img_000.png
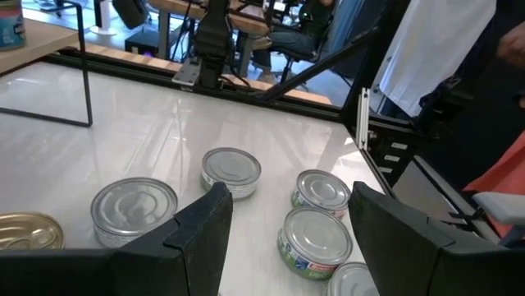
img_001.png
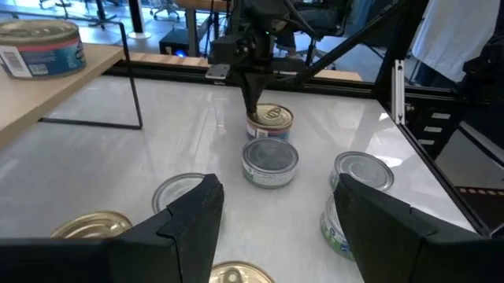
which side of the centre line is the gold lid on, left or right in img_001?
left
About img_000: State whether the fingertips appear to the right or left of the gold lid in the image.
right
